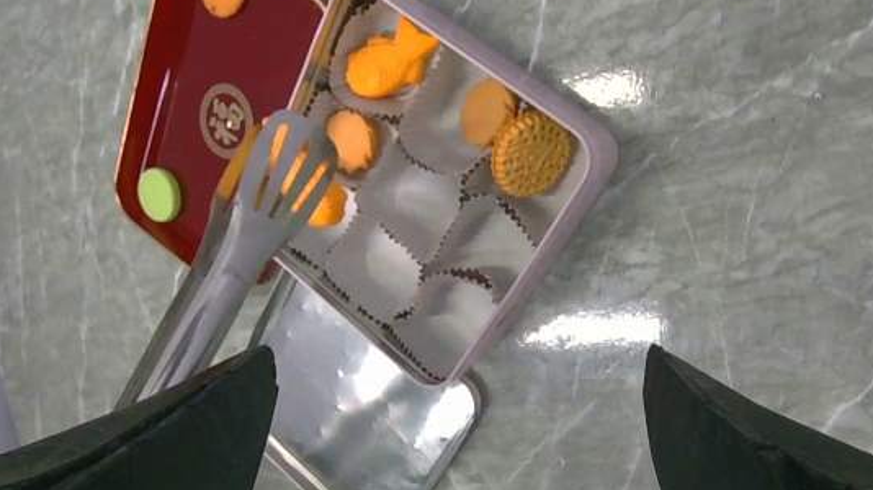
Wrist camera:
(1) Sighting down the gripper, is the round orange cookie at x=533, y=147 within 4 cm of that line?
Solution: No.
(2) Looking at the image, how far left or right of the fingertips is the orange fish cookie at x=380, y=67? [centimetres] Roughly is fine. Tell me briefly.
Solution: 6 cm left, roughly.
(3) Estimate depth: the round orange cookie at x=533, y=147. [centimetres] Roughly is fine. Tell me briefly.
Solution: Around 35 cm.
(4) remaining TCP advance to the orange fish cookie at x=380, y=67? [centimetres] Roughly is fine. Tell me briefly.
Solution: Around 27 cm forward.
